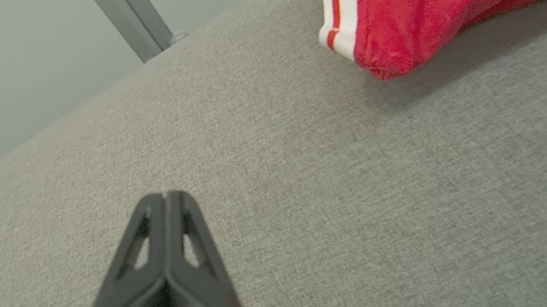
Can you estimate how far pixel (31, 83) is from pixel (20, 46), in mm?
approximately 65 mm

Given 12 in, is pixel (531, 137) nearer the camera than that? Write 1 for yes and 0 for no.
1

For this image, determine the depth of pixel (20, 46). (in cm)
approximately 69.3 cm

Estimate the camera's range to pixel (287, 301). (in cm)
approximately 20.3 cm

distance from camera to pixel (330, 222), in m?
approximately 0.221 m

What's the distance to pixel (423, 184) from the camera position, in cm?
approximately 21.6 cm

